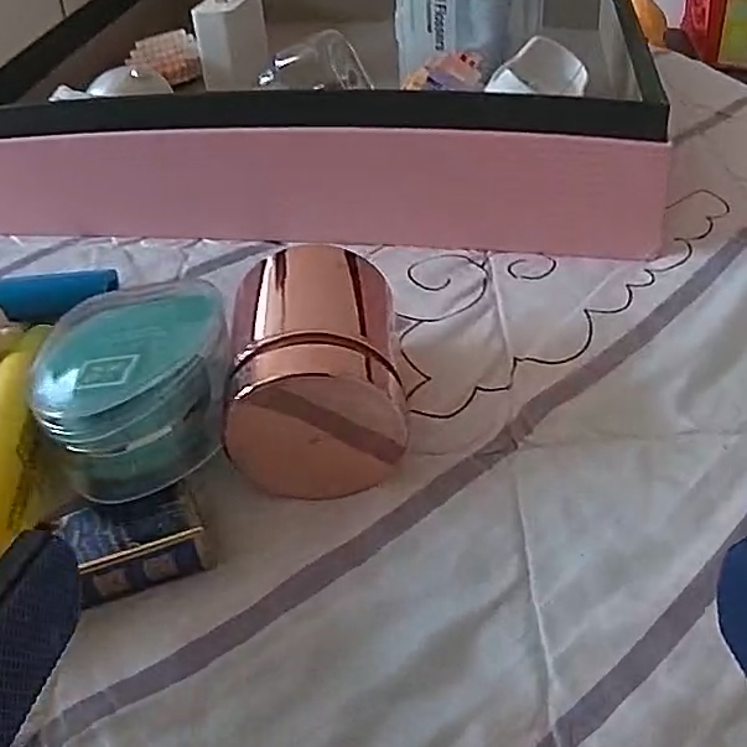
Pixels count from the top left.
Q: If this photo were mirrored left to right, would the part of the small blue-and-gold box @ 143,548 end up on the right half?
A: yes
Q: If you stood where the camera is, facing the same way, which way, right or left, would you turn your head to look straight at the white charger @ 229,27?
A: left
